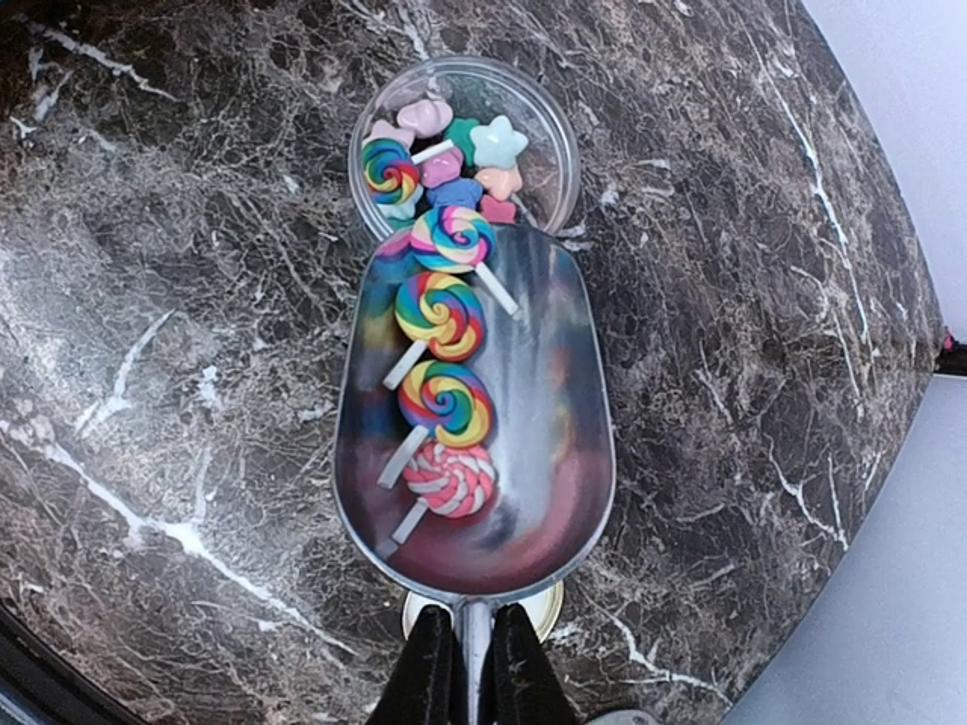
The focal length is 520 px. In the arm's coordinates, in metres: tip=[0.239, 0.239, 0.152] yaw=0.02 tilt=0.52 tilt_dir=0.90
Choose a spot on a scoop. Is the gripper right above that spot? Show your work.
Scoop: at (478, 562)
Where the gripper would land: (363, 465)
Offset right in the picture ≈ 0.002 m
Offset up in the picture ≈ 0.013 m, ignoring height (the point only appears below the landing spot because of the viewpoint)
Picture right, in the arm's axes = (cos(yaw), sin(yaw)) = (cos(0.02), sin(0.02)) = (1.000, 0.020)
Picture up, in the arm's axes = (-sin(yaw), cos(yaw)) = (-0.020, 1.000)
Move = offset right * picture right + offset up * picture up = 0.002 * (1.000, 0.020) + 0.013 * (-0.020, 1.000) = (0.002, 0.013) m
Target = tip + move = (0.239, 0.239) + (0.002, 0.013) = (0.241, 0.252) m
Distance to move = sqrt(0.002^2 + 0.013^2) = 0.013 m
Lined up (within 0.02 m)? 0.013 < 0.02, so yes
